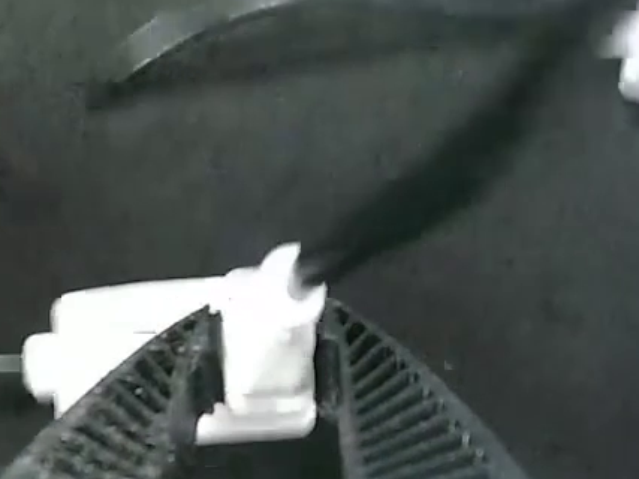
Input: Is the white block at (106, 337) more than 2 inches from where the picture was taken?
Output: yes
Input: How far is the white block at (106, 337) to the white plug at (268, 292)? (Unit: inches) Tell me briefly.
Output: About 1.5 inches.
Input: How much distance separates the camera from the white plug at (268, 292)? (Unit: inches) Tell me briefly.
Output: It's about 4.6 inches away.
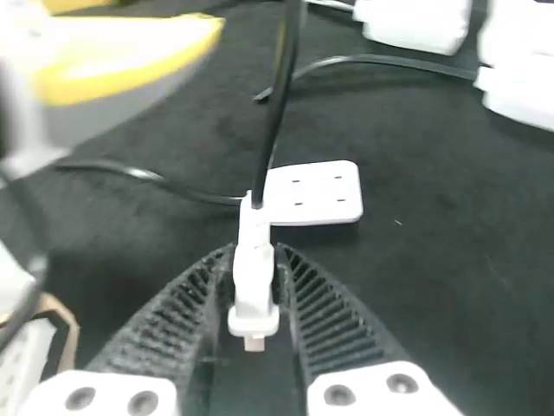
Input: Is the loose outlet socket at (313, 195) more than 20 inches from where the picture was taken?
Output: no
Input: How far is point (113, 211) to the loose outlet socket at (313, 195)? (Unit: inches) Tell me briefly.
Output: About 4.4 inches.
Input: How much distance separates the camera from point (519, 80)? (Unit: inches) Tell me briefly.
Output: It's about 7.9 inches away.
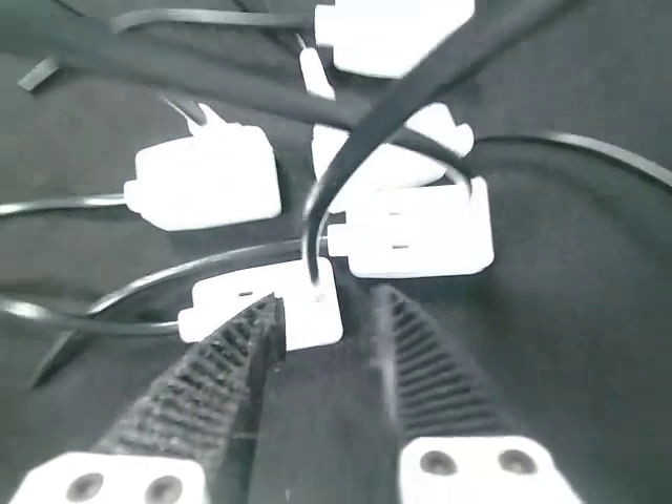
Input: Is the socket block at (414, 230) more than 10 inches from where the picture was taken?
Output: no
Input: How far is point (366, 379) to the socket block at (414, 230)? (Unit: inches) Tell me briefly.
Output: About 2.2 inches.
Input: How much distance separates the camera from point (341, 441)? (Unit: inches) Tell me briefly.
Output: It's about 6.6 inches away.
